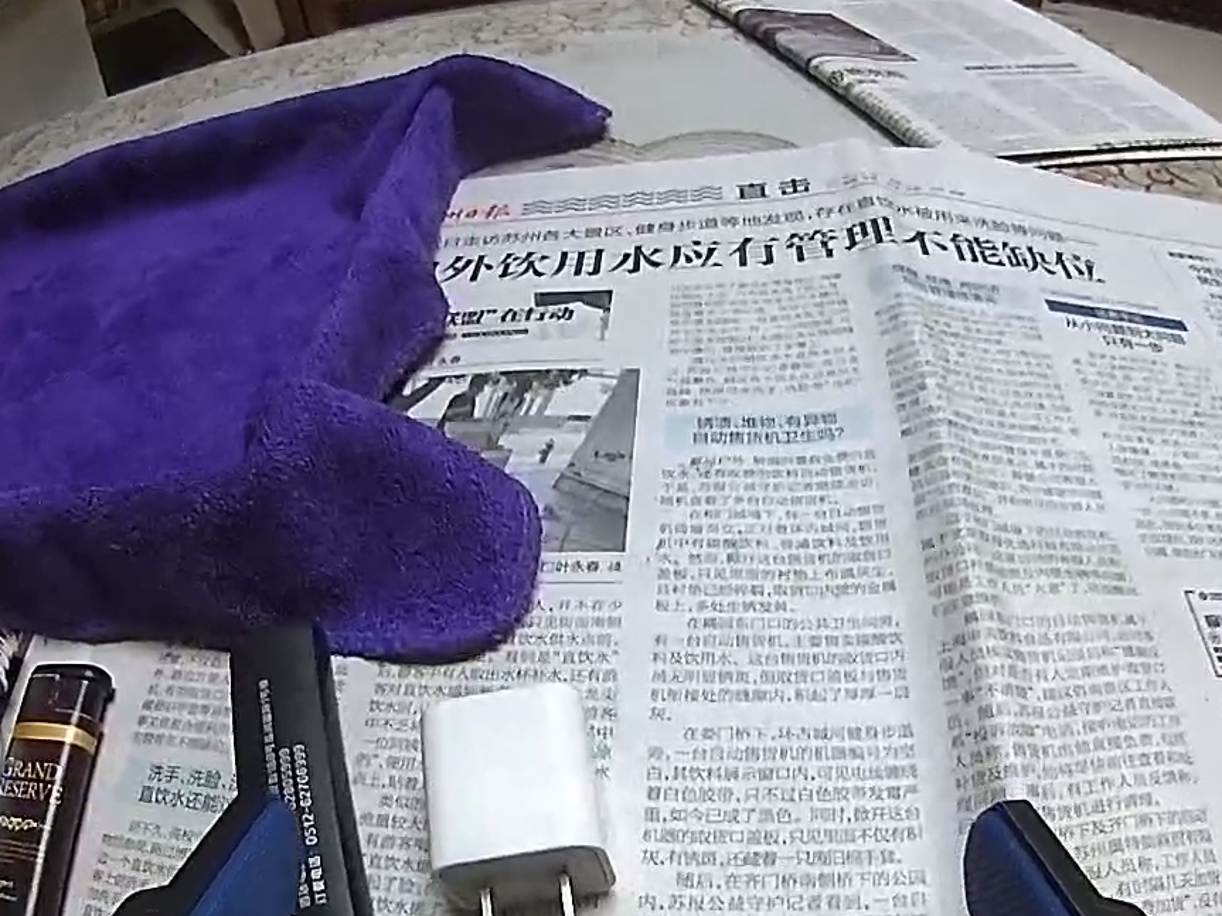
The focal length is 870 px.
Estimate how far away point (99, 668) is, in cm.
16.7
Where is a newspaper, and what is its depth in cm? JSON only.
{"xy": [940, 484], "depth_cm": 18.5}
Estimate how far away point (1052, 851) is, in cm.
9.2
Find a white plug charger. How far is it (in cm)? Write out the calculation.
Location: (516, 823)
Opposite edges: (429, 847), (604, 818)
Size in the image = sqrt((604 - 429)^2 + (847 - 818)^2) = 177 px
Real size ≈ 2.6 cm
Distance = focal length * real size / size in the image = 870 * 2.6 / 177 = 12.8 cm
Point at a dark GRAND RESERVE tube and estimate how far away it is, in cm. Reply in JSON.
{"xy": [60, 721], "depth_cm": 15.7}
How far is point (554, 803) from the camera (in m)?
0.124
